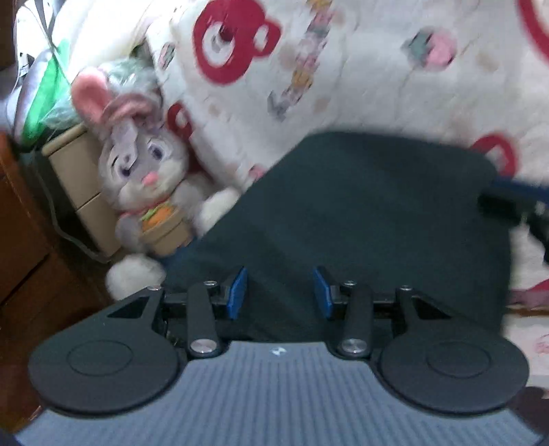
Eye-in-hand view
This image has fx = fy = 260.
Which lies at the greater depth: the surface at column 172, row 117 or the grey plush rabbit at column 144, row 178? The surface at column 172, row 117.
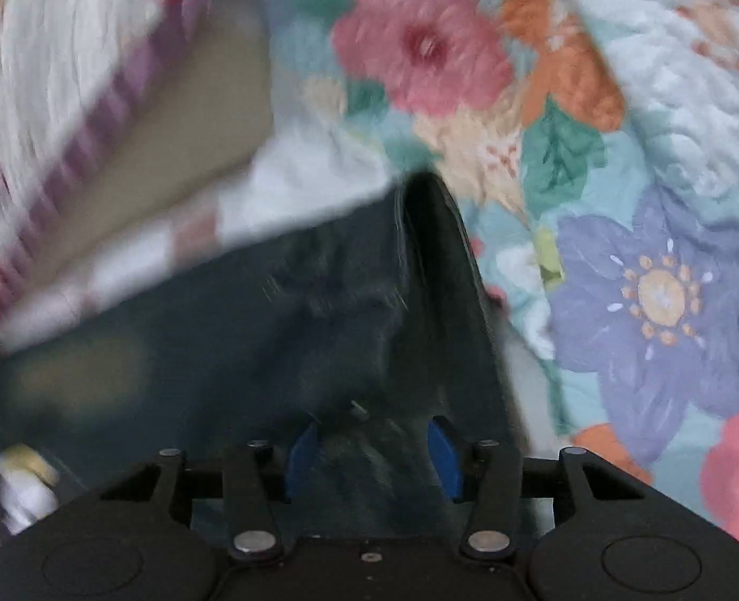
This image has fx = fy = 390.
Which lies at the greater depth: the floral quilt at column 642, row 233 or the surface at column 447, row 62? The surface at column 447, row 62.
